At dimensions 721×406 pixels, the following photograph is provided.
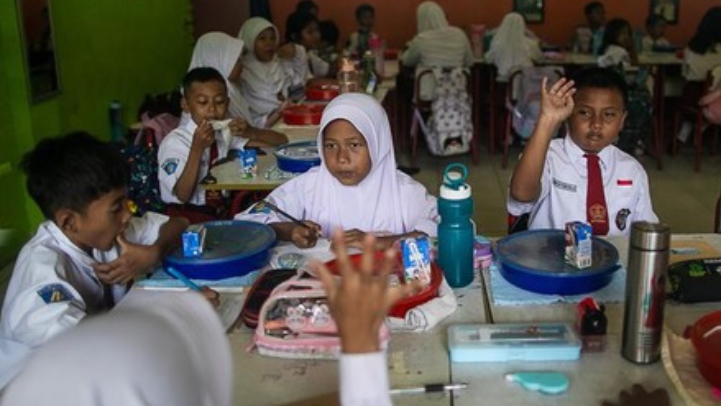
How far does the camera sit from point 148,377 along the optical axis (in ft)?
2.39

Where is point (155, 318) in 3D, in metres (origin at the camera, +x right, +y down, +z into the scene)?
(-0.21, 0.12, 0.81)

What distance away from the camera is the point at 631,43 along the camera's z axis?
6.30 meters

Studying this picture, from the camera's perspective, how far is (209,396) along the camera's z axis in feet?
2.74

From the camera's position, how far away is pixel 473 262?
1.78 metres

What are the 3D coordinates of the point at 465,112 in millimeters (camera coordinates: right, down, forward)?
(806, -691, 5858)

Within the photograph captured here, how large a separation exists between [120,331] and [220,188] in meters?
2.15

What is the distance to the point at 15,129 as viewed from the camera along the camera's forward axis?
410 centimetres

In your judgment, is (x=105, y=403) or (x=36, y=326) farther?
(x=36, y=326)

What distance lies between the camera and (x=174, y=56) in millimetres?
6675

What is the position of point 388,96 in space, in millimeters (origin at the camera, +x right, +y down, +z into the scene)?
(212, -795, 5763)

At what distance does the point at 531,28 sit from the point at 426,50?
224 cm

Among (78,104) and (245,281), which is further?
(78,104)

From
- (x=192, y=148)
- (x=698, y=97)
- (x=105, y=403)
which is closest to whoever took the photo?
(x=105, y=403)

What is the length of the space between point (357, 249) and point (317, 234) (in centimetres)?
22

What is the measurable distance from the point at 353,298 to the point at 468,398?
16.3 inches

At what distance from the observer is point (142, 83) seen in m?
5.84

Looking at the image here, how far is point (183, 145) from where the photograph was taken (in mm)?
3232

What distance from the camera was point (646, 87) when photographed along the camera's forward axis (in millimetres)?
5658

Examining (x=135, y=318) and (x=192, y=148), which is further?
(x=192, y=148)

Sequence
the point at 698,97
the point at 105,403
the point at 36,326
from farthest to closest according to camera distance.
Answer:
1. the point at 698,97
2. the point at 36,326
3. the point at 105,403

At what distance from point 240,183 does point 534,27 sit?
18.7 ft

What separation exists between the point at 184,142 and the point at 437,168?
2967mm
